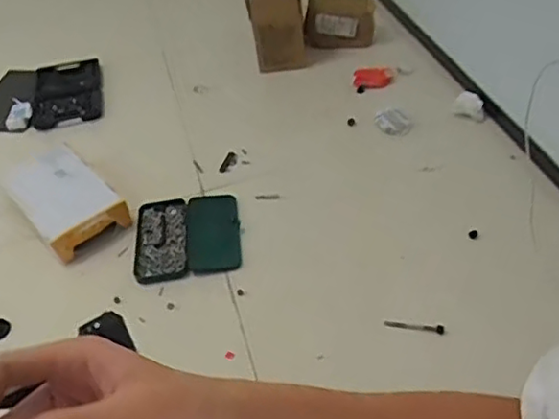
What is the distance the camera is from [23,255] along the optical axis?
146.4cm

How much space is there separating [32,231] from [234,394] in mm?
1294

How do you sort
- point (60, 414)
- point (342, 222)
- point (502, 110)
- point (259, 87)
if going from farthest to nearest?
point (259, 87) > point (502, 110) > point (342, 222) > point (60, 414)

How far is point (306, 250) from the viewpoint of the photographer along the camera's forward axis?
1.42 meters

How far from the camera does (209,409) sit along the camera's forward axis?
319mm

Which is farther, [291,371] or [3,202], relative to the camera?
[3,202]

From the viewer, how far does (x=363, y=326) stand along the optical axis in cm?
125.5

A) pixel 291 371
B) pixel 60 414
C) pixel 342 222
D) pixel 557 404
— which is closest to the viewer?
pixel 60 414

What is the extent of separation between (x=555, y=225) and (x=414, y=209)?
30.5 centimetres

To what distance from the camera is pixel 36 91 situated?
1.94 m

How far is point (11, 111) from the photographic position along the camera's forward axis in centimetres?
186.5

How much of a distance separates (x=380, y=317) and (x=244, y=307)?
0.923 ft

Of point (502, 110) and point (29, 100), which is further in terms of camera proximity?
point (29, 100)

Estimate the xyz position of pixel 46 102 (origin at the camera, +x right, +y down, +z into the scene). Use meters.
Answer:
(-0.707, -0.325, 1.908)

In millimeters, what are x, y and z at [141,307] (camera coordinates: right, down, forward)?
(-291, 206, 1323)

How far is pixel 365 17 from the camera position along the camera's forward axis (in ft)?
6.03

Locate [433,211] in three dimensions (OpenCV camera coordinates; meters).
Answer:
(0.354, 0.005, 1.457)

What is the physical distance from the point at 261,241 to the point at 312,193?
8.88 inches

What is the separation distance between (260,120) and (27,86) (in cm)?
73.7

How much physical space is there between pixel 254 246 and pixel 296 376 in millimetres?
324

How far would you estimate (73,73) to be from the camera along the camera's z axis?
201.1cm

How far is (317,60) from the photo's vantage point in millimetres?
1859

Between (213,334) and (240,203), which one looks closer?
(213,334)
